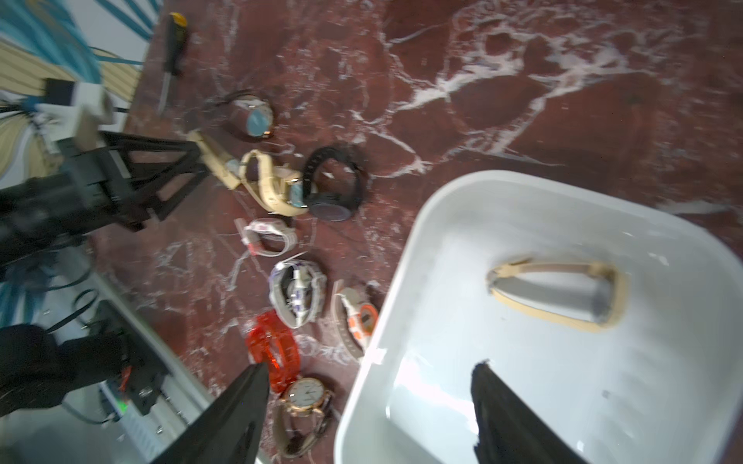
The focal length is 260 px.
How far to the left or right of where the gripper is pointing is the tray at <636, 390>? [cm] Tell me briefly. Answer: 17.6 cm right, approximately.
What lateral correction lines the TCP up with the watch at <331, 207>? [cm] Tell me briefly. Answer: Just about 3.3 cm left.
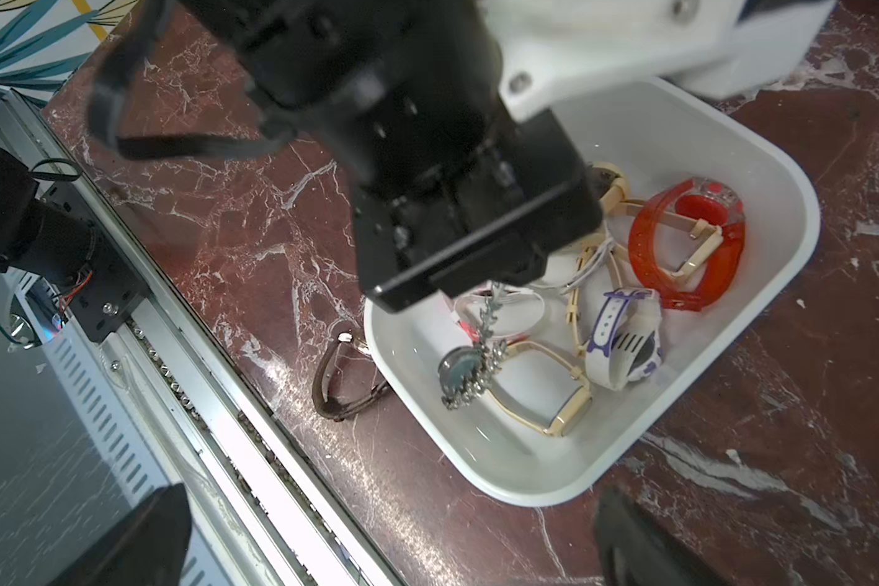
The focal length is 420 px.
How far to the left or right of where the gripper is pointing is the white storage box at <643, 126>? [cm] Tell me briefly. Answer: 17.7 cm right, approximately.
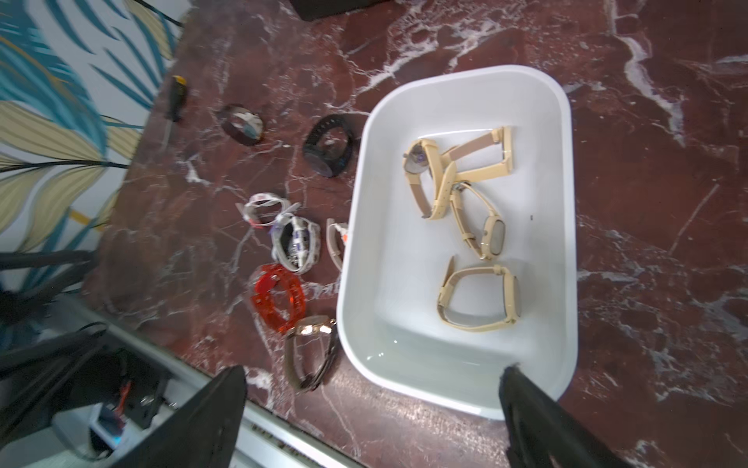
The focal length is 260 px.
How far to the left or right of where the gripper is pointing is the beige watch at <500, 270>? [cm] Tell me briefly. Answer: 11.0 cm right, approximately.
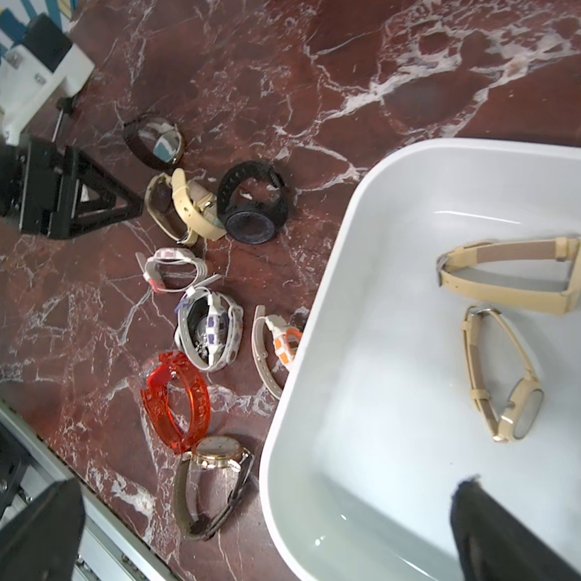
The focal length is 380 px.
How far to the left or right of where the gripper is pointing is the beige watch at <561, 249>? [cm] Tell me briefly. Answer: 17.7 cm right, approximately.
